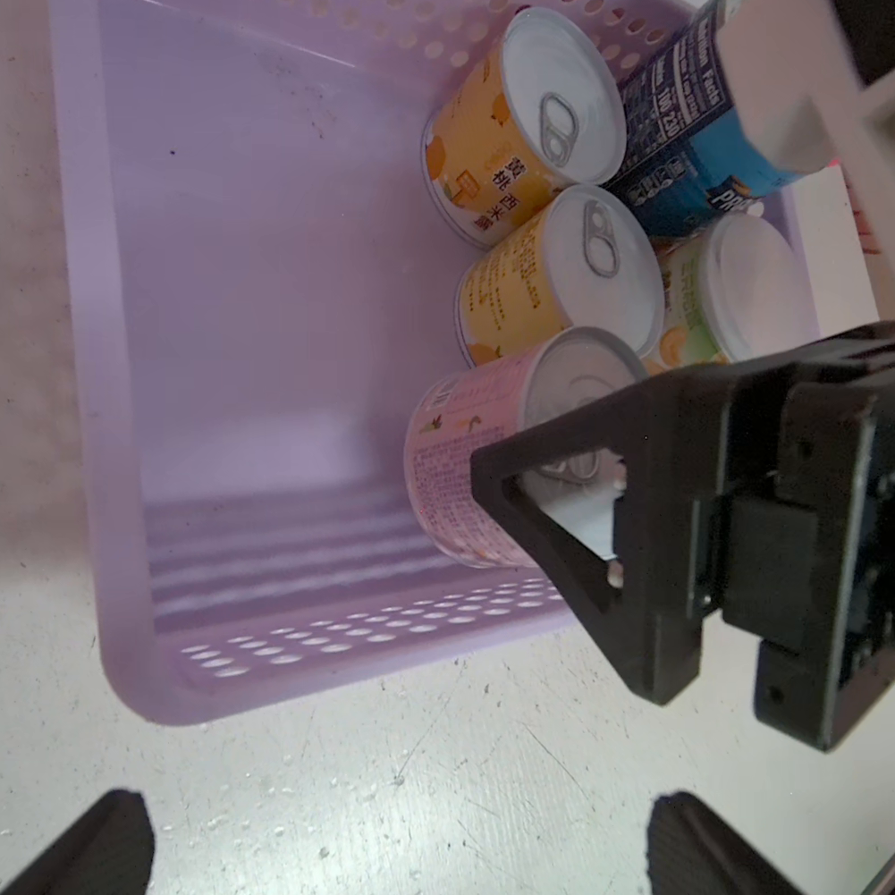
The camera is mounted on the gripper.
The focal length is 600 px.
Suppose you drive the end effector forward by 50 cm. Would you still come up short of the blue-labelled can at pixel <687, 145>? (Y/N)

N.

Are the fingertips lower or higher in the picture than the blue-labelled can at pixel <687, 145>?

Lower.

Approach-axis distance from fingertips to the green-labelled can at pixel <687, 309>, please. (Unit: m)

Around 0.216 m.

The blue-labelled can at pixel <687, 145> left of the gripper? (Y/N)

N.

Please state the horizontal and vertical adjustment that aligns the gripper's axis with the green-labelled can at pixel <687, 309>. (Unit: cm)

Right: 13.2 cm, up: 3.2 cm.

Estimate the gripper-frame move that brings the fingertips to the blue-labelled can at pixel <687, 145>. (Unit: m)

Right: 0.128 m, up: 0.095 m, forward: 0.238 m.

